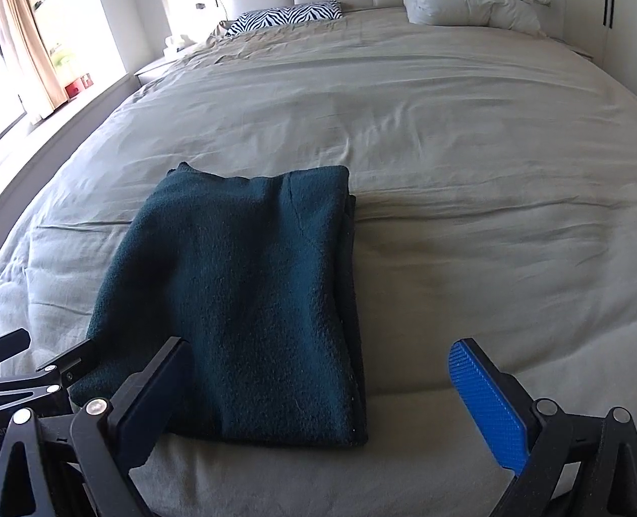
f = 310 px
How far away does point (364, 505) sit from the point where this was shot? Point (364, 505) sits about 15.4 centimetres away.
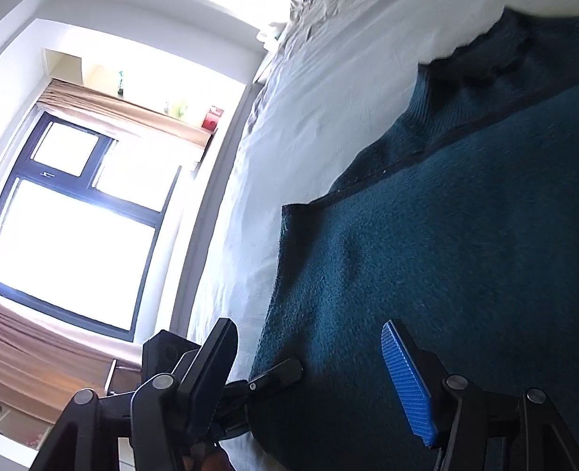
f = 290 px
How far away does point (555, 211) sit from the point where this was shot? Point (555, 211) sits about 9.4 centimetres away.
